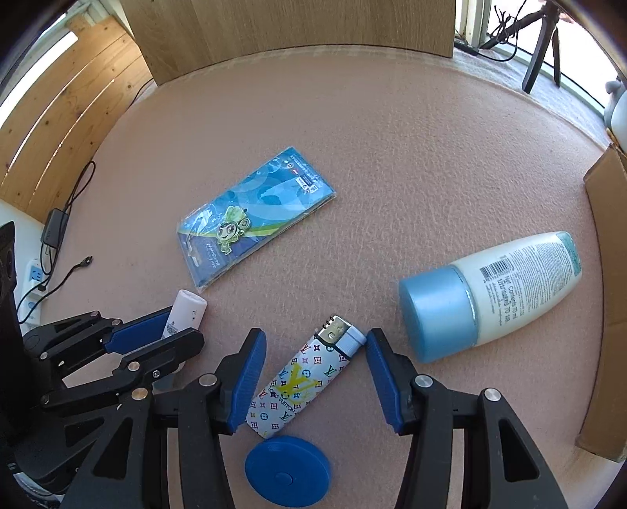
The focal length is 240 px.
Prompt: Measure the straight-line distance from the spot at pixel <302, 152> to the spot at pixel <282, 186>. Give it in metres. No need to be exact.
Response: 0.04 m

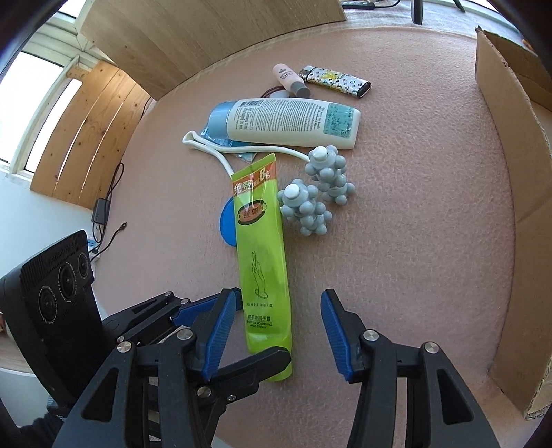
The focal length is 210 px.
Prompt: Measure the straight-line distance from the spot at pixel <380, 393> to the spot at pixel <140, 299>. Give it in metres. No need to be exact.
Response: 0.31 m

